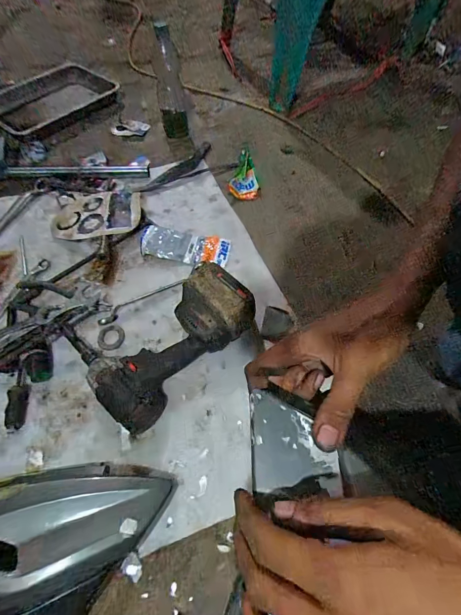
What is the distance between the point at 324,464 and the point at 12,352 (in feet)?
1.62

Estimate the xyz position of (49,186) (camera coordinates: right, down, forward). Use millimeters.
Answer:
(-420, -281, 740)

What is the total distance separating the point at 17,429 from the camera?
0.46m

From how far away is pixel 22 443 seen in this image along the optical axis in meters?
0.45

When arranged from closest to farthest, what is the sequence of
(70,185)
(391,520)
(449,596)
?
1. (449,596)
2. (391,520)
3. (70,185)

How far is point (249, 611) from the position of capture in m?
0.18

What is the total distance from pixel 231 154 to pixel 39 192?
60.2cm

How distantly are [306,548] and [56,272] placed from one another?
612mm

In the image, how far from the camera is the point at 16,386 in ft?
1.59

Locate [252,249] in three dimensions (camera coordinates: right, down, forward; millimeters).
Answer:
(43, -116, 635)

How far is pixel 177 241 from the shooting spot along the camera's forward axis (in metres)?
0.64

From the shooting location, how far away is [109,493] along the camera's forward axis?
387 mm

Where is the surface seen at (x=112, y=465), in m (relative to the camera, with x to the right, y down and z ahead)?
(-0.164, 0.219, 0.442)

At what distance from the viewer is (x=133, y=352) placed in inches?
21.05

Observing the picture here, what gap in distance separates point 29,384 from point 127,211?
0.37 m

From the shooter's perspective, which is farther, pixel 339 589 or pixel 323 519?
pixel 323 519

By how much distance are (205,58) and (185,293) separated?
0.82 meters

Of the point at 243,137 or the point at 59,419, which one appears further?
the point at 243,137

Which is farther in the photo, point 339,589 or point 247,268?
point 247,268

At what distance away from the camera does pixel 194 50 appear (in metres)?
0.85

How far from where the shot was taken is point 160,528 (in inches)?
15.44

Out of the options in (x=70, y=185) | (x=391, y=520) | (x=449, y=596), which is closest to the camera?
(x=449, y=596)

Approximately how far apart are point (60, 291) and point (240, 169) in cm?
47.4
